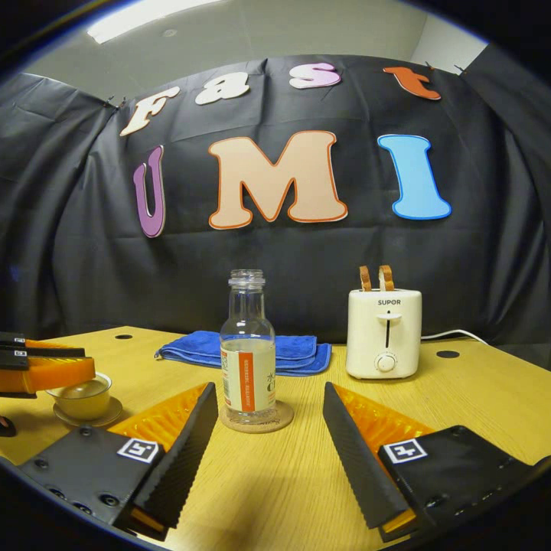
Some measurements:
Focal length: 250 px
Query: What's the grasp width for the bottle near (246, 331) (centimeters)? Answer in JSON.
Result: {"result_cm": 5.2}
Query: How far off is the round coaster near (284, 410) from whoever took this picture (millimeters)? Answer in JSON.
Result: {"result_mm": 264}
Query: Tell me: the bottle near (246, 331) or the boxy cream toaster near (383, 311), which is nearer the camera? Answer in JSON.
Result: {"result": "bottle"}
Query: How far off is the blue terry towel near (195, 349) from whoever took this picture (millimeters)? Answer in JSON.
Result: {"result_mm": 484}
